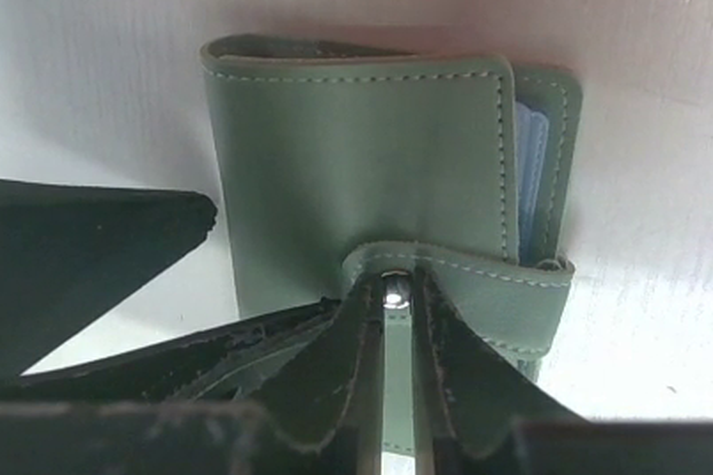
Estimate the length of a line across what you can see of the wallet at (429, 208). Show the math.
Actual size ≈ 7.9 cm
Edge pixels: (224, 191), (560, 220)
Apparent size = √((560 − 224)² + (220 − 191)²) = 337 px
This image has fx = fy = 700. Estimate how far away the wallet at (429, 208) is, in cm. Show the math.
Depth = focal length × actual size / apparent size = 700 × 7.9 / 337 = 16.4 cm
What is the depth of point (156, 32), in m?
0.162
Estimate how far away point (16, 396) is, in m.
0.088
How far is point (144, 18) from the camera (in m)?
0.162
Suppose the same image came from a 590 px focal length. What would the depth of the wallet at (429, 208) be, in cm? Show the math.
Depth = focal length × actual size / apparent size = 590 × 7.9 / 337 = 13.8 cm
